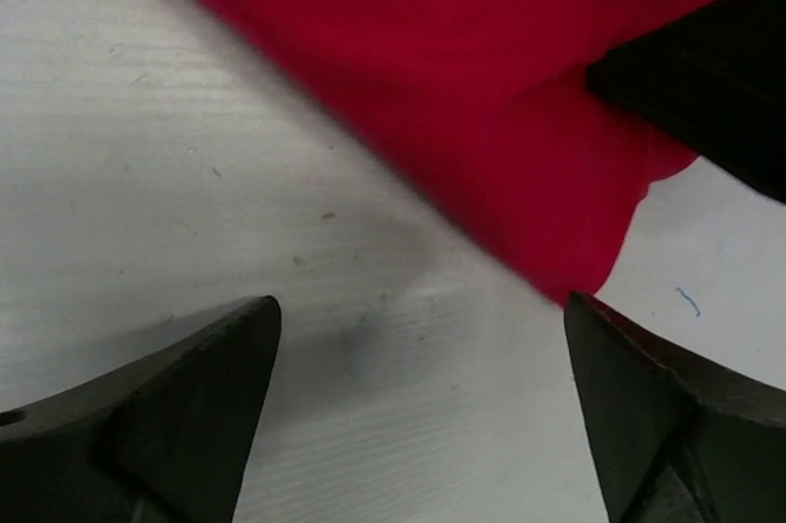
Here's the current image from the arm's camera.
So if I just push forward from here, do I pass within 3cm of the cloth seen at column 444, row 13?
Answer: nope
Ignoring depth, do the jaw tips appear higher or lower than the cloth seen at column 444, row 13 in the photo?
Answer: lower
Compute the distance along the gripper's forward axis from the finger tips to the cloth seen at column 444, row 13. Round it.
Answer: around 7cm
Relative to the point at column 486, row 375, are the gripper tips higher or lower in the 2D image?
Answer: higher
